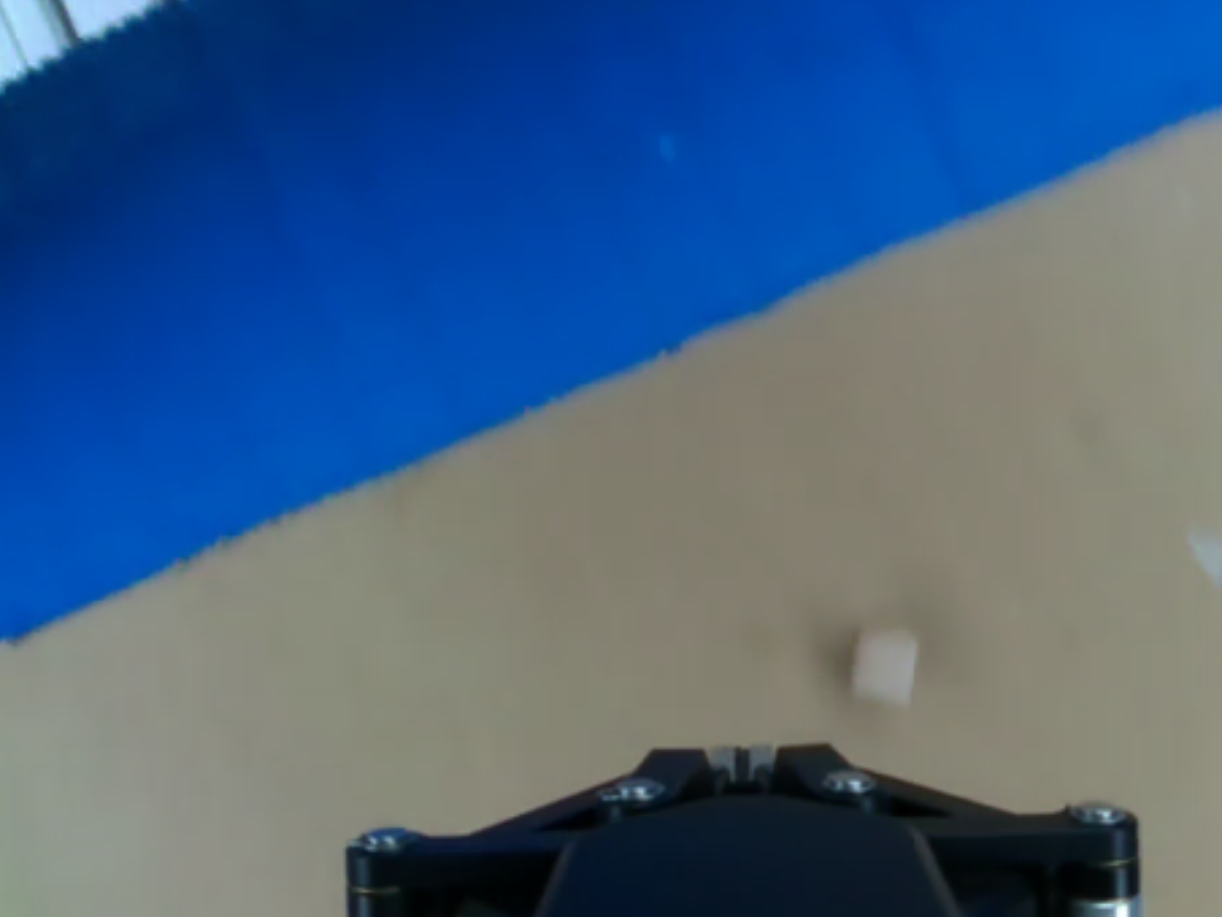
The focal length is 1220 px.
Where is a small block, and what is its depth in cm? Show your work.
Location: (885, 661)
Endpoints: (880, 702), (889, 632)
Span in the image = √((889 − 880)² + (702 − 632)²) = 71 px
Actual span ≈ 2.5 cm
Depth = focal length × actual span / span in the image = 1220 × 2.5 / 71 = 43.0 cm
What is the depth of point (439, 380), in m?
0.44
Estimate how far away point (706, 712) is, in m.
0.43
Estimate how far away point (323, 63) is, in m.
0.45
